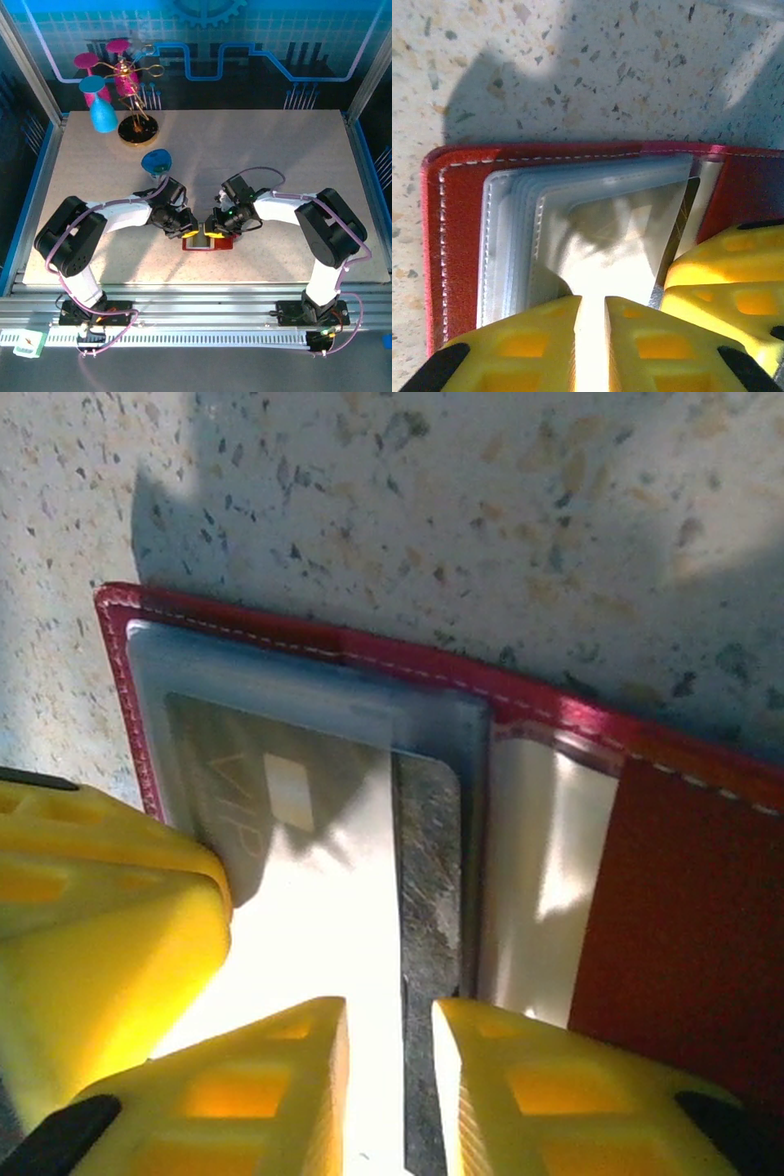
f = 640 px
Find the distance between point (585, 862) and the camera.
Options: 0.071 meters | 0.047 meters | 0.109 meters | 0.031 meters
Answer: 0.071 meters
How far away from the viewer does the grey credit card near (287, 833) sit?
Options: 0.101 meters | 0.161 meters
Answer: 0.101 meters
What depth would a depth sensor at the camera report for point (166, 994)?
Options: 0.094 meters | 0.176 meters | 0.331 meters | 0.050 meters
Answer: 0.094 meters
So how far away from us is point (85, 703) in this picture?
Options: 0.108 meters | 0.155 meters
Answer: 0.155 meters
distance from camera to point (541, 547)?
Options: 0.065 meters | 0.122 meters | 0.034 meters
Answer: 0.065 meters
